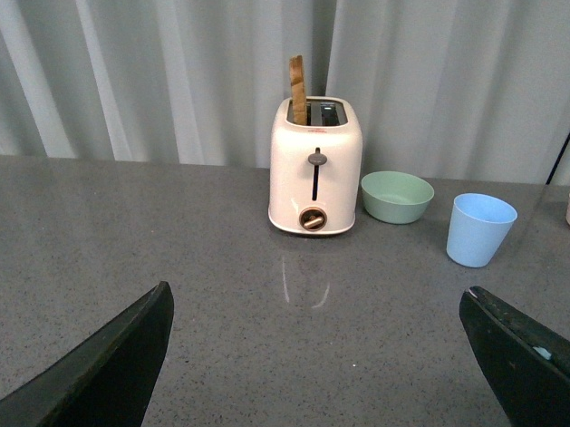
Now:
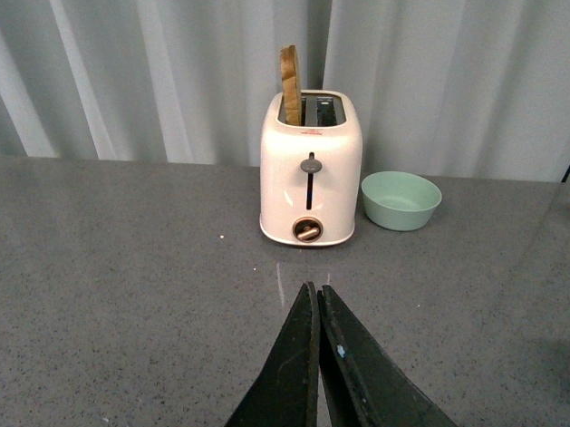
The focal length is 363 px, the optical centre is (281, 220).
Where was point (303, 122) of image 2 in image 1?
[308, 124]
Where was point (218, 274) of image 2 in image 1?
[232, 258]
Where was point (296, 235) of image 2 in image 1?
[303, 224]
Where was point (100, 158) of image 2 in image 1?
[116, 159]
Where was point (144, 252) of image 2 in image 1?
[163, 240]
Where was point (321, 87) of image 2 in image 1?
[324, 94]
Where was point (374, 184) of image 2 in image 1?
[373, 182]
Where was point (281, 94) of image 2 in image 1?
[289, 99]
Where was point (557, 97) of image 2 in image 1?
[539, 105]
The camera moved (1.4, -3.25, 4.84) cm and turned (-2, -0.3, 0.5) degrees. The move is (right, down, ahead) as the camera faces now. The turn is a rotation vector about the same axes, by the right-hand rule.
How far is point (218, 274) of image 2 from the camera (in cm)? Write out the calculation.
Match in image 1: (232, 258)
Lens distortion: small
Corrected for the turn = (232, 258) rotated by (2, 0.3, -0.5) degrees = (234, 246)
Shift in y = 246 - 274 = -28 px
Pixels from centre = 246 - 220 = 26 px
Depth = (focal length · move down - pixels from centre · move ahead) / shift = (363 · (-3.25) - 26 · 4.84) / (-28) = (-1179.75 - 125.84) / (-28) = -1305.59 / (-28) = 46.6 cm
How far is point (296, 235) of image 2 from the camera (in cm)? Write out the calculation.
Match in image 1: (303, 224)
Lens distortion: small
Corrected for the turn = (303, 224) rotated by (2, 0.3, -0.5) degrees = (305, 211)
Shift in y = 211 - 235 = -24 px
Pixels from centre = 211 - 220 = -9 px
Depth = (focal length · move down - pixels from centre · move ahead) / shift = (363 · (-3.25) - (-9) · 4.84) / (-24) = (-1179.75 - (-43.56)) / (-24) = -1136.19 / (-24) = 47.3 cm
